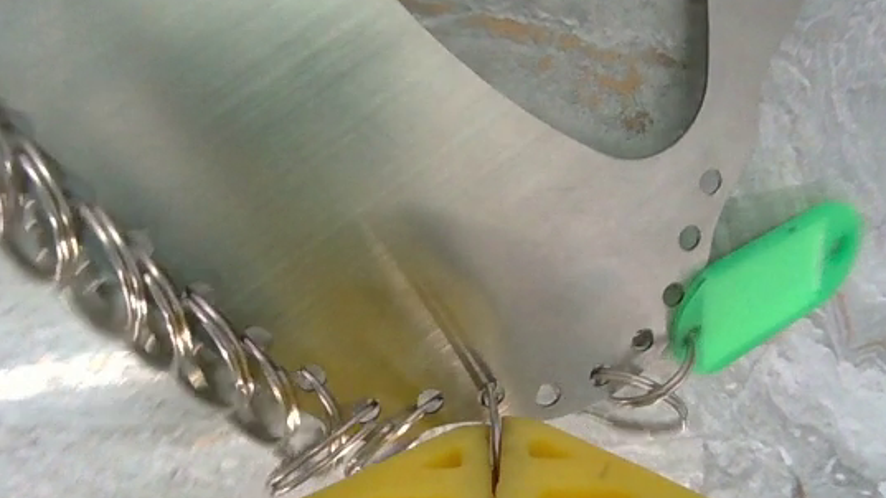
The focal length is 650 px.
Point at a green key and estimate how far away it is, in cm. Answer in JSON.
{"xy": [766, 287], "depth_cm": 11.9}
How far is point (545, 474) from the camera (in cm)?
7.5
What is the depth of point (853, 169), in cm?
12.3
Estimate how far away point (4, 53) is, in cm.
8.2
